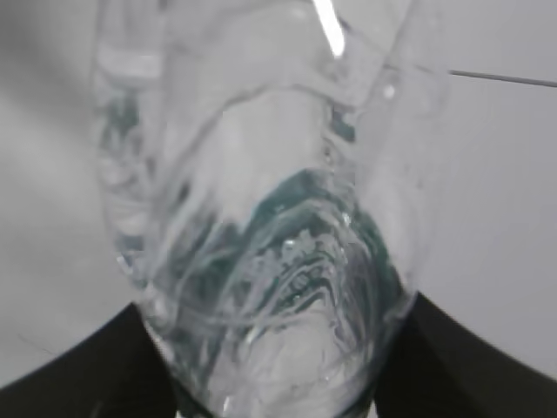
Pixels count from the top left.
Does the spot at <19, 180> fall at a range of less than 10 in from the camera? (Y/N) Y
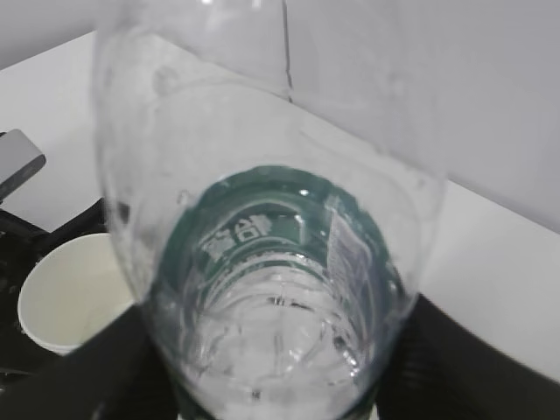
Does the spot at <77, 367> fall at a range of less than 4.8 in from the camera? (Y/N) Y
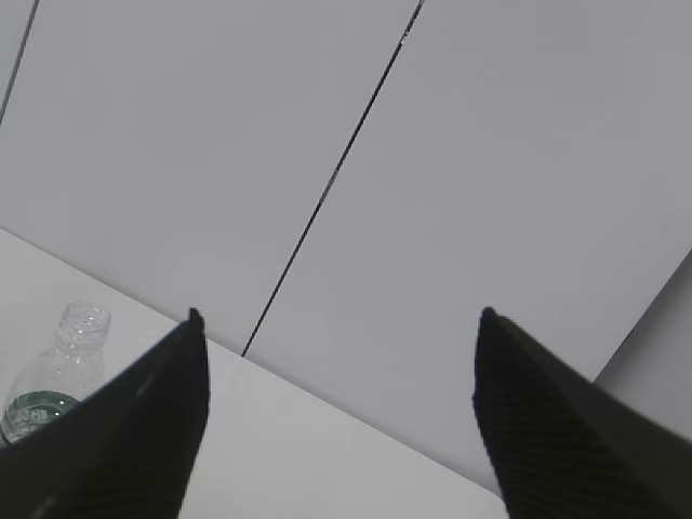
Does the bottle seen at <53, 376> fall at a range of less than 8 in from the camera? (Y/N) N
